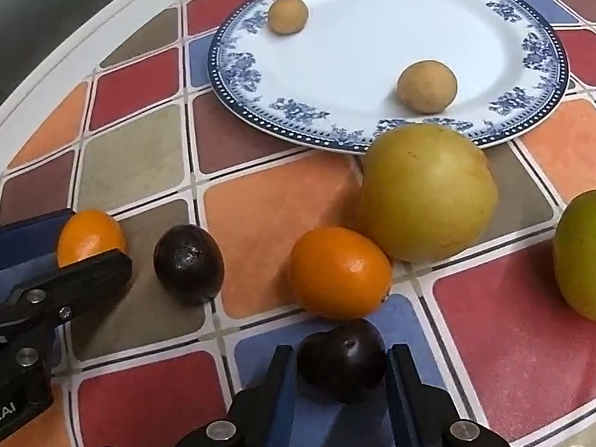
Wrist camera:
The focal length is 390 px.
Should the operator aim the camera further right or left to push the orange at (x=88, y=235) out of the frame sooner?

right

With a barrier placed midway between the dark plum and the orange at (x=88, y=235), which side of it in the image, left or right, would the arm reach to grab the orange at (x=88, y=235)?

left

